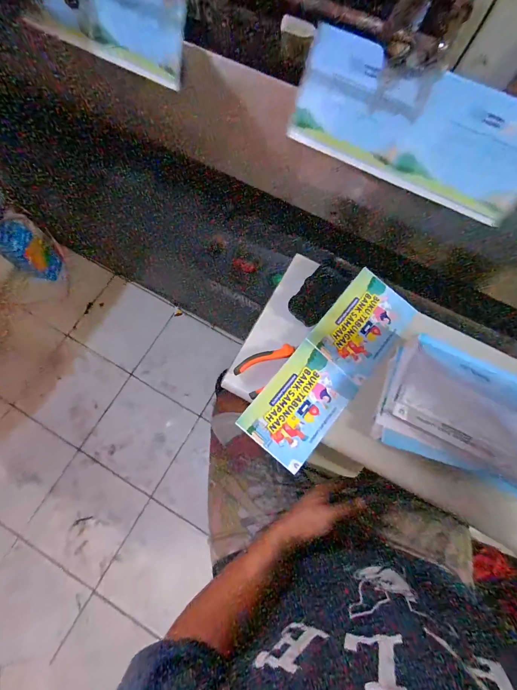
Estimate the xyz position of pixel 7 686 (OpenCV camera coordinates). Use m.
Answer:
(-0.791, 1.075, 0.928)

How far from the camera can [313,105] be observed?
1.307ft

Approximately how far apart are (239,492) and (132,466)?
28.45 inches

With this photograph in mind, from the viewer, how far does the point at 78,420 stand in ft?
3.536

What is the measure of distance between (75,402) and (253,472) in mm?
890

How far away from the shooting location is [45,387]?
1.094m

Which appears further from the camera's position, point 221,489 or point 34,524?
point 34,524

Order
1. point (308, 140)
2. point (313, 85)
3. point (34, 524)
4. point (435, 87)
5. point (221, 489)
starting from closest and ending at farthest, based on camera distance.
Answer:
point (435, 87) → point (313, 85) → point (308, 140) → point (221, 489) → point (34, 524)

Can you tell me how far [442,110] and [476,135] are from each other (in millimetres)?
50

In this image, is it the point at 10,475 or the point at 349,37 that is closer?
the point at 349,37

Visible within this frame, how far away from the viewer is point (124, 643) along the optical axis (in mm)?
951

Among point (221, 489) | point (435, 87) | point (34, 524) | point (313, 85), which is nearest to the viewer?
point (435, 87)

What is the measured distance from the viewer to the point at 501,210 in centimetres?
38.3

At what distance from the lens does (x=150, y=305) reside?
1190mm

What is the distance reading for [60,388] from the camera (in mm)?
1100

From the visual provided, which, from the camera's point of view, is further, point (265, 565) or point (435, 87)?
point (265, 565)

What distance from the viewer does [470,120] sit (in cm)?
34.7

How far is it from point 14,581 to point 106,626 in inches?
14.84

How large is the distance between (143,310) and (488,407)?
3.698ft

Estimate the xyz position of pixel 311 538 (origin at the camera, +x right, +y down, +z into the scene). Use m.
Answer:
(0.078, 0.284, 0.432)

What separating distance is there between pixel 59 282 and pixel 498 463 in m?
1.303

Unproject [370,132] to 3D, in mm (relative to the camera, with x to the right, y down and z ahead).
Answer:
(150, -284, 393)

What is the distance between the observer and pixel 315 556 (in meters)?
0.413
